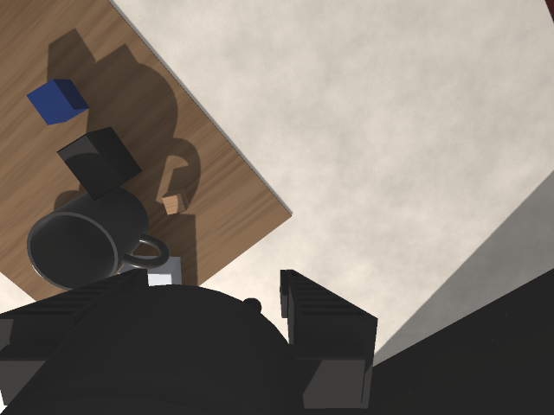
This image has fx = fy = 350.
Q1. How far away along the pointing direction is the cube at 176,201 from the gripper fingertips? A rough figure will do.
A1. 23 centimeters or so.

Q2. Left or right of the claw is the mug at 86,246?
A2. Left, judging by the image.

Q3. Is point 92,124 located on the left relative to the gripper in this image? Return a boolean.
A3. True

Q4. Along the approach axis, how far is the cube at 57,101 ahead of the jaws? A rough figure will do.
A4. The cube at 57,101: 21 centimeters.

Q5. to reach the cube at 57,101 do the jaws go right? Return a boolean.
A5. False

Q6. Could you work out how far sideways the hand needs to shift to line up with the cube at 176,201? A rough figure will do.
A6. For the cube at 176,201: 7 centimeters left.

